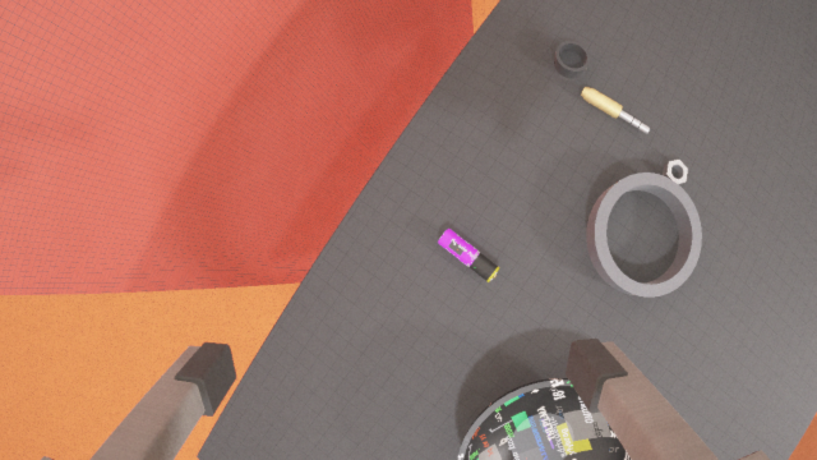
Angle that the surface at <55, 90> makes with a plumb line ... 0 degrees
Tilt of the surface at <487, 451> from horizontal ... 40 degrees
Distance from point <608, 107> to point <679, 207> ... 0.100 m
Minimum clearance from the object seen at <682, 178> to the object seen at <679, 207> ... 0.006 m
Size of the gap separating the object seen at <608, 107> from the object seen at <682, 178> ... 0.030 m
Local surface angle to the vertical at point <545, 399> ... 52 degrees
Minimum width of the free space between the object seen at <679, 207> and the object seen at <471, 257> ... 0.073 m
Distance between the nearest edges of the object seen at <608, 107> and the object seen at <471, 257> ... 0.156 m
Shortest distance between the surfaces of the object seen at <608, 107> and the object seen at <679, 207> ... 0.039 m
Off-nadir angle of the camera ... 12 degrees
